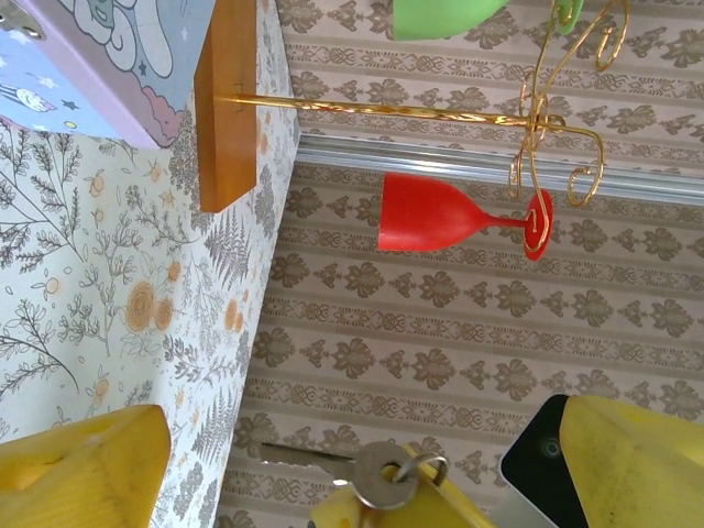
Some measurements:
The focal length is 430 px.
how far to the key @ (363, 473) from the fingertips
10 millimeters
